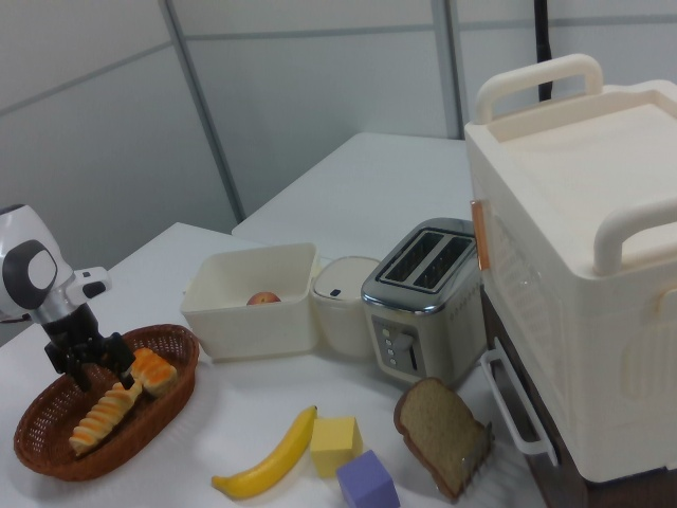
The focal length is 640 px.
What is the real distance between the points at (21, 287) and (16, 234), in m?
0.09
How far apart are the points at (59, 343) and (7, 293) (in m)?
0.18
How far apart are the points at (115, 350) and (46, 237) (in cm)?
20.9
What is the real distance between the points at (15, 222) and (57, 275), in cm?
10.3
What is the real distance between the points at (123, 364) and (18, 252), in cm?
25.7
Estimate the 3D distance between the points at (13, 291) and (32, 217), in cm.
13.8
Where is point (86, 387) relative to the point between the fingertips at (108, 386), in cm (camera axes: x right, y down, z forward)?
-4.2, 0.4, 1.0
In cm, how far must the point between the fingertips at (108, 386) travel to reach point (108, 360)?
7.6
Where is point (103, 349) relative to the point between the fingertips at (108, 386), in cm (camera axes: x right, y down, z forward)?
0.6, -7.0, -4.2
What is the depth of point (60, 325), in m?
1.00
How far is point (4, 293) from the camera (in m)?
0.86
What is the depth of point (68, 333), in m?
1.01
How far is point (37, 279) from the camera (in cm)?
89.0
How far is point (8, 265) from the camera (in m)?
0.86
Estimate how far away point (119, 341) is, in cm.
104.2
